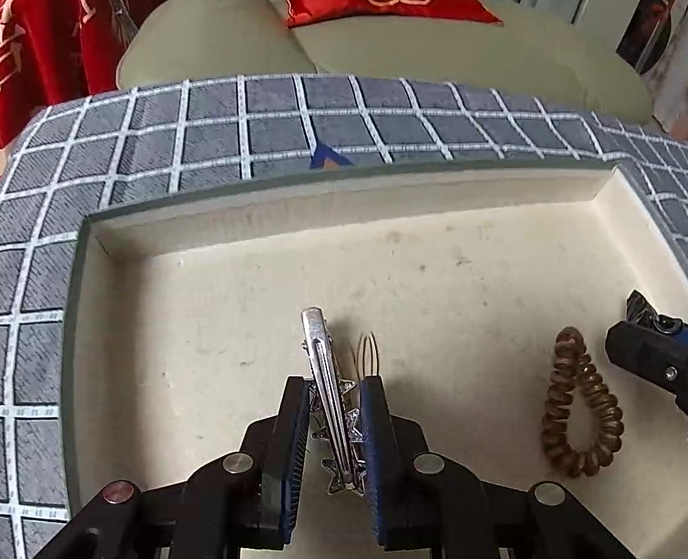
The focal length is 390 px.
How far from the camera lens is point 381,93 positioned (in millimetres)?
253

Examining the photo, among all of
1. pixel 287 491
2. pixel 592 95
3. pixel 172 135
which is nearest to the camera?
pixel 287 491

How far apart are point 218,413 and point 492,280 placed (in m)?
0.130

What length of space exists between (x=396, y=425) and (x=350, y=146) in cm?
17.0

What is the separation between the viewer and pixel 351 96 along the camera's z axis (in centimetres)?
24.7

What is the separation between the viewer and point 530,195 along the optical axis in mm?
197

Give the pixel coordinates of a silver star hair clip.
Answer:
(327, 388)

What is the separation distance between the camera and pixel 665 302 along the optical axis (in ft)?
0.569

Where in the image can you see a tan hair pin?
(368, 353)

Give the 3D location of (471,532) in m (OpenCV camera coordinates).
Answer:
(0.022, 0.043, 0.054)

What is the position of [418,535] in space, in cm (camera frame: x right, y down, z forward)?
(1.4, 4.7, 6.1)

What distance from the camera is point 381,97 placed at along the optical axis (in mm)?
252

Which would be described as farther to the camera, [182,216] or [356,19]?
[356,19]

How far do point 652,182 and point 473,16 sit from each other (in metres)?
0.545

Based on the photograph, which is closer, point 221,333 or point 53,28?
point 221,333

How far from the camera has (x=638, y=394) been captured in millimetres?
148

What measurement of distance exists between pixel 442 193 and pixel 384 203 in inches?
1.16

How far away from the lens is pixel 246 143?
21.1 cm

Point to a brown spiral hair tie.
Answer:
(579, 407)

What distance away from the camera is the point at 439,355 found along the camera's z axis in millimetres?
149

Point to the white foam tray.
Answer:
[205,311]
